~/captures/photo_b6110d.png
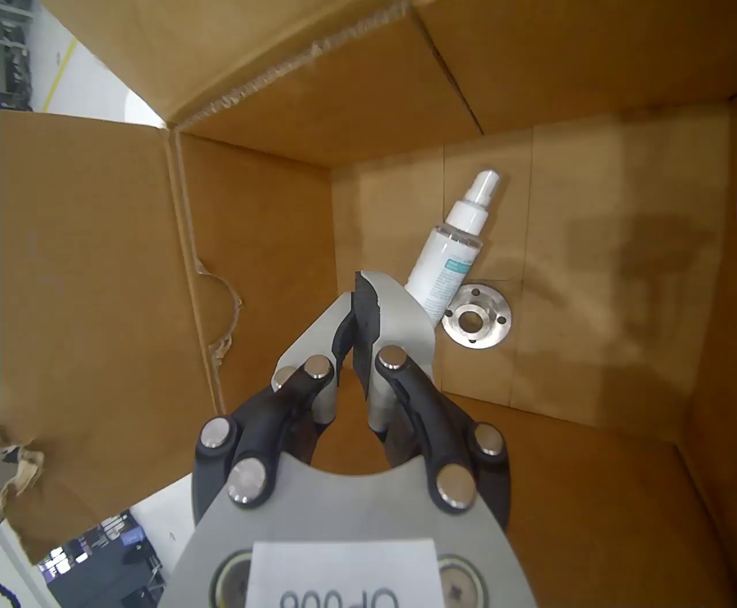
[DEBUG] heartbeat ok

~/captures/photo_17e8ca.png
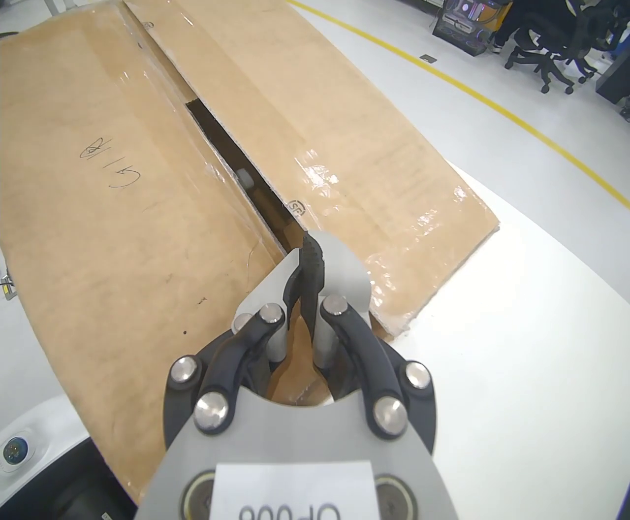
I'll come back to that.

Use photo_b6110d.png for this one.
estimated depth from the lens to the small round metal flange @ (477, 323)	22 cm.
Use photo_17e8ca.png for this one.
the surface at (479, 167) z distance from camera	127 cm.
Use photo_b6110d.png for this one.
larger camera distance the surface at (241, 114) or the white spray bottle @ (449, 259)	The white spray bottle @ (449, 259).
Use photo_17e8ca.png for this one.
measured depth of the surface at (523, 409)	24 cm.
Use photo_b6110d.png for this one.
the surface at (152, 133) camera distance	15 cm.
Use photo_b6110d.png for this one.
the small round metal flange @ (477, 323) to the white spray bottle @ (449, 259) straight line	6 cm.
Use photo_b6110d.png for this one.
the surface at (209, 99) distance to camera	14 cm.
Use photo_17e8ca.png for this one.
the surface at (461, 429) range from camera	23 cm.
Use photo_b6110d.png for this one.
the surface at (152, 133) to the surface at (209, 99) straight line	4 cm.
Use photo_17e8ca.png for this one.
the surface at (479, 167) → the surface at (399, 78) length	90 cm.
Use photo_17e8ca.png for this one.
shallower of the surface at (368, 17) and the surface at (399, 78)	The surface at (399, 78).
